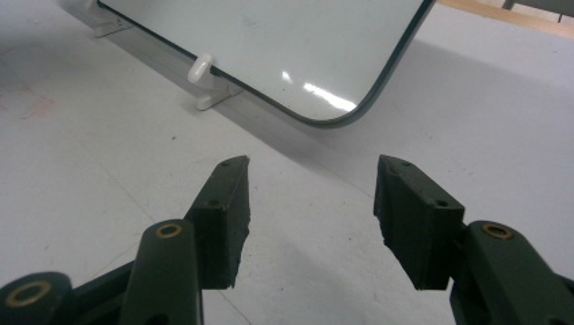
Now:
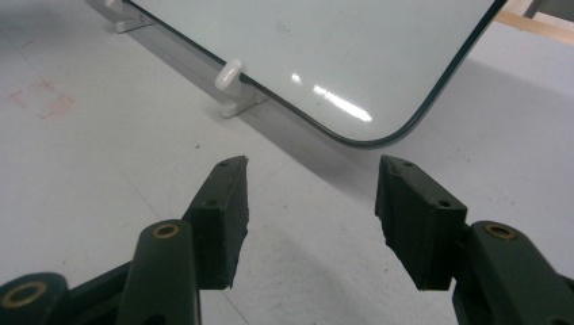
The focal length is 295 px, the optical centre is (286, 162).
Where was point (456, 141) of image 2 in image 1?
[420, 121]
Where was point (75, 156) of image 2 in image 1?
[56, 152]
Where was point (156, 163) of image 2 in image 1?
[134, 154]
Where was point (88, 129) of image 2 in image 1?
[69, 127]
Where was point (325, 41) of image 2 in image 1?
[287, 31]
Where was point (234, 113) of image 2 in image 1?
[209, 105]
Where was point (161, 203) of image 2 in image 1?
[140, 190]
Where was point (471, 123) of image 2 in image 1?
[435, 104]
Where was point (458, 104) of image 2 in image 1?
[422, 88]
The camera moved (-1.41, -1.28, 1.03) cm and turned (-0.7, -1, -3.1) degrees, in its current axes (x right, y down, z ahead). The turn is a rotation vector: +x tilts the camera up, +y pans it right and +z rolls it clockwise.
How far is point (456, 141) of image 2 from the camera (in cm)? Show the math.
In image 1: (420, 121)
Lens distortion: small
Corrected for the turn = (420, 121) rotated by (0.7, 1, 3.1) degrees = (429, 124)
Shift in x = 429 - 456 = -27 px
Pixels from centre = 429 - 286 = 143 px
Depth = (focal length * move right - pixels from centre * move ahead) / shift = (295 * (-1.41) - 143 * 1.03) / (-27) = (-415.95 - 147.29) / (-27) = -563.24 / (-27) = 20.9 cm
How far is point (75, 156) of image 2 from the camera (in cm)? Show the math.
In image 1: (56, 152)
Lens distortion: small
Corrected for the turn = (56, 152) rotated by (0.7, 1, 3.1) degrees = (65, 136)
Shift in y = 136 - 156 = -20 px
Pixels from centre = 136 - 162 = -26 px
Depth = (focal length * move down - pixels from centre * move ahead) / shift = (295 * (-1.28) - (-26) * 1.03) / (-20) = (-377.6 - (-26.78)) / (-20) = -350.82 / (-20) = 17.5 cm
